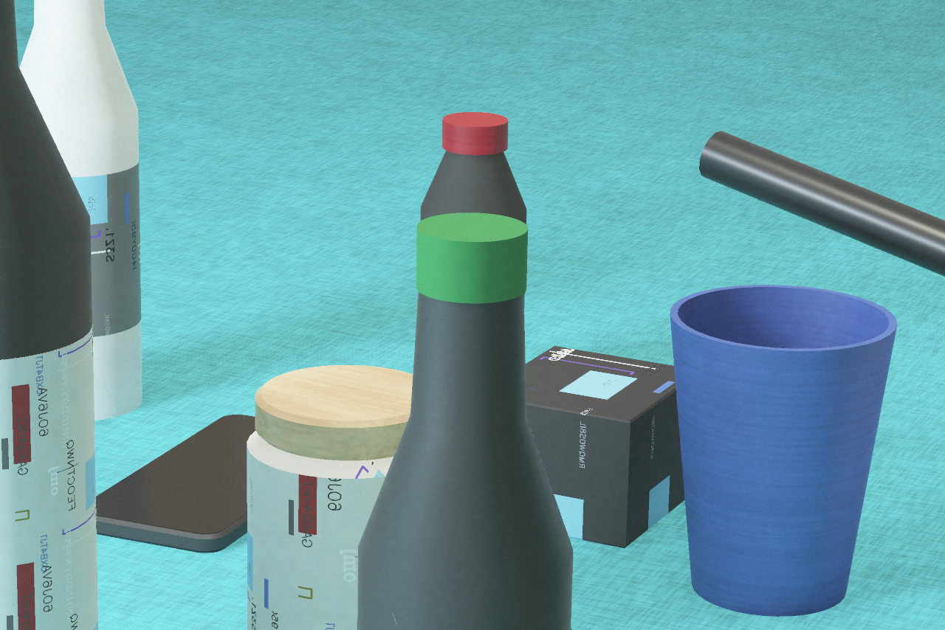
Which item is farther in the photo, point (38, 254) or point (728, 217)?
point (728, 217)

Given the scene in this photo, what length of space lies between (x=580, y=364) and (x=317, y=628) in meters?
0.24

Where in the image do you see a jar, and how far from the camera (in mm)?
[317, 489], 1030 mm

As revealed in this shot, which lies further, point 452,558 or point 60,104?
point 60,104

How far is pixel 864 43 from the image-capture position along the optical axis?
2.19 meters

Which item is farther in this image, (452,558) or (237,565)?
(237,565)

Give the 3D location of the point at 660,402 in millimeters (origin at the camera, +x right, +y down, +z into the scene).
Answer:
(77, 36, 1197)

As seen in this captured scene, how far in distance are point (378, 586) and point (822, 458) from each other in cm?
34.4

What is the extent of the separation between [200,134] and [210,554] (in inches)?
28.63

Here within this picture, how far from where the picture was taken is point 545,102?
1.97m

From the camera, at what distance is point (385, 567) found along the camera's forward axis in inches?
31.11

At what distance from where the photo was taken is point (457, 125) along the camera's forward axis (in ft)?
4.28

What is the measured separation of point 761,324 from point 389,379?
17.2cm

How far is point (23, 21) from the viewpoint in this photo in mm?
2203

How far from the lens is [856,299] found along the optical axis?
1144 millimetres

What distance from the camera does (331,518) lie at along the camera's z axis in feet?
3.39

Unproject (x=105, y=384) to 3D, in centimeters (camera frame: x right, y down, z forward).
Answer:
(-16.7, 3.2, 132.4)

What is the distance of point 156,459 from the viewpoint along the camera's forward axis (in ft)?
4.11
